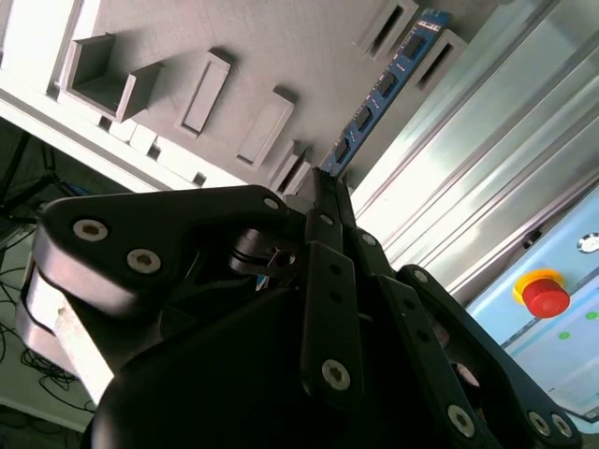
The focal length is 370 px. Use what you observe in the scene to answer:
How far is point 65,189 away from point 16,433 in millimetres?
1816

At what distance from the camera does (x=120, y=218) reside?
7.8 centimetres

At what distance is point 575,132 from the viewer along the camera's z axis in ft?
0.84

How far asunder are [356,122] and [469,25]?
0.12m

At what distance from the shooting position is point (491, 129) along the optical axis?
25.9cm

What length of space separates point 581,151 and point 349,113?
6.74 inches

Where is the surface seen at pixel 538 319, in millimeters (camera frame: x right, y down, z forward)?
(202, 82, 308)

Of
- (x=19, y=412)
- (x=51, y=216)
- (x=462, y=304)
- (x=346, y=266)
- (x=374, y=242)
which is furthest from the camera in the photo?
(x=19, y=412)

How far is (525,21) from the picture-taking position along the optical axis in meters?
0.22

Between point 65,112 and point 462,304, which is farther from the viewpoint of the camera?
point 462,304

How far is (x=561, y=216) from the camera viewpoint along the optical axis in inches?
10.86

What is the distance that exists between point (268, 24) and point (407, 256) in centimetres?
21.1

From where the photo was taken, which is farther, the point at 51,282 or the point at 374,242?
the point at 374,242

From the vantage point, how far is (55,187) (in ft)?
3.57

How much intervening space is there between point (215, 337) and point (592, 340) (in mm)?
381

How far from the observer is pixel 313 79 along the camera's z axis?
24.2 centimetres

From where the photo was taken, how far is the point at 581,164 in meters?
0.27

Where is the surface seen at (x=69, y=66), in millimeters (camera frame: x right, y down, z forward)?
(-131, -89, 210)

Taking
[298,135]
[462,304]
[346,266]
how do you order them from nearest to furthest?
[346,266]
[298,135]
[462,304]

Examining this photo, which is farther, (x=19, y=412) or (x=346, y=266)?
(x=19, y=412)

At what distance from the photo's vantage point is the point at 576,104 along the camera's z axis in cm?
24.8

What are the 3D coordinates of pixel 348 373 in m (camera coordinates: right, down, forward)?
(0.009, 0.028, 0.067)

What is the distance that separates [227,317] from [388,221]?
24.6 centimetres
